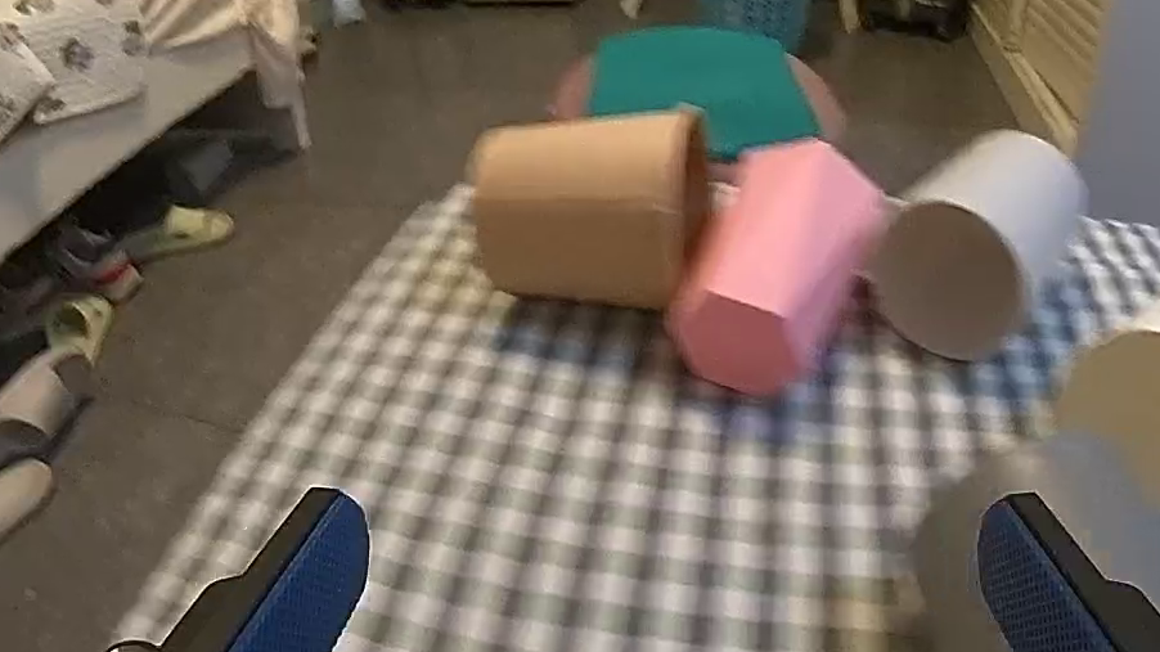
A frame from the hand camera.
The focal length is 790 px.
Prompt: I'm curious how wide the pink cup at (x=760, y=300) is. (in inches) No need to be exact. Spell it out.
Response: two inches

